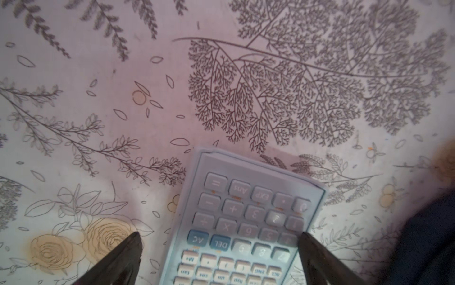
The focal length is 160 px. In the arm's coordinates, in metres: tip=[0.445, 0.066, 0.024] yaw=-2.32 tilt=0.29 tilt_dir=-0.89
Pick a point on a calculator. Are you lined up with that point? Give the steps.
Calculator: pixel (248, 206)
Where the gripper would land: (219, 241)
Gap right in the image ≈ 0.016 m
Gap up in the image ≈ 0.022 m
Image right, in the arm's axes = (cos(yaw), sin(yaw)) = (cos(-2.32), sin(-2.32)) = (-0.681, -0.732)
Image up, in the arm's axes = (-sin(yaw), cos(yaw)) = (0.732, -0.681)
Move = gap right * image right + gap up * image up = 0.016 * (-0.681, -0.732) + 0.022 * (0.732, -0.681) = (0.005, -0.027) m
Goal = tip + move = (0.445, 0.066) + (0.005, -0.027) = (0.450, 0.039) m
Distance to move = sqrt(0.005^2 + (-0.027)^2) = 0.027 m
Lined up (within 0.02 m)? 0.027 >= 0.02, so no
